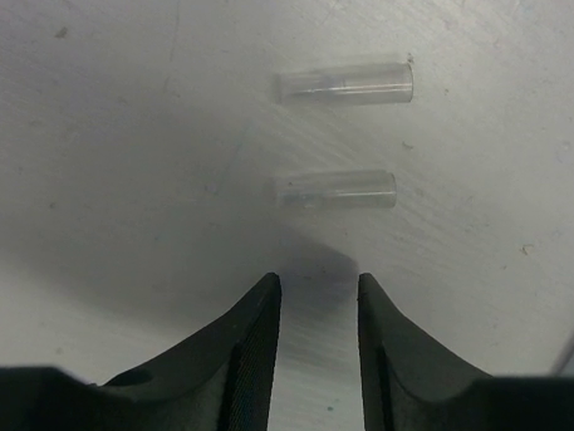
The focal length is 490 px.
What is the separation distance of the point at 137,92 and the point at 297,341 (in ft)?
0.29

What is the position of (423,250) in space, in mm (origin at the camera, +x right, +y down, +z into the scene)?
(43, 11, 152)

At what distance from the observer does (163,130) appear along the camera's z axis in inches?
5.18

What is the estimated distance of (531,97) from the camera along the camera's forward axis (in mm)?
134

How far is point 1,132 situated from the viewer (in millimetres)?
129

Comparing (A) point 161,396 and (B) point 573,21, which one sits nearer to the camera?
(A) point 161,396

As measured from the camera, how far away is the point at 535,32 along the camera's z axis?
127 mm

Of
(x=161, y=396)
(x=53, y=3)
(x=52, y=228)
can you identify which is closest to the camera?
(x=161, y=396)

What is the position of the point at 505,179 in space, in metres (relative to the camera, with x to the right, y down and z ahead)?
(0.067, -0.011, 0.144)

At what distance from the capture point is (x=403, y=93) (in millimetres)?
131

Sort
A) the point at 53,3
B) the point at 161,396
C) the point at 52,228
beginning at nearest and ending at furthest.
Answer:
1. the point at 161,396
2. the point at 53,3
3. the point at 52,228

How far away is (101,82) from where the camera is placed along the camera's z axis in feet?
0.41

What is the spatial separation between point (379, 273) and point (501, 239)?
4.1 centimetres

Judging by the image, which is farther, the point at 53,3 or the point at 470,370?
the point at 53,3

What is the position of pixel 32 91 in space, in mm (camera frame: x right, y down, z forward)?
(-61, -30, 126)

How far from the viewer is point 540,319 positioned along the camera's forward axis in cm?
16.7

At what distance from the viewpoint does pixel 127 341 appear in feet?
0.52

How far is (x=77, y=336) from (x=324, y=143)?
95 millimetres

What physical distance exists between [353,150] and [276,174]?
0.88 inches

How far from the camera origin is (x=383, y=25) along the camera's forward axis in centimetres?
12.4

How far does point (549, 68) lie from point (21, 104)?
5.46 inches

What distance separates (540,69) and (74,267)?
143 millimetres
